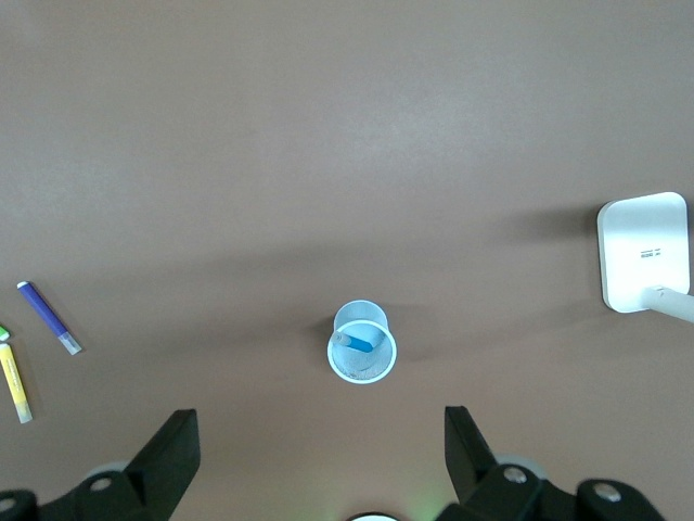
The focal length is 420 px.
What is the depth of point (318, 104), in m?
0.58
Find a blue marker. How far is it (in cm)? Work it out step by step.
Location: (27, 290)
Edge pixels: (21, 282), (77, 352)
Span in the image = √((77 − 21)² + (352 − 282)²) = 90 px
Actual span ≈ 13.1 cm
Distance = focal length × actual span / span in the image = 420 × 13.1 / 90 = 61.1 cm
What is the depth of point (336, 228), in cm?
61.4
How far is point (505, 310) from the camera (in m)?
0.64
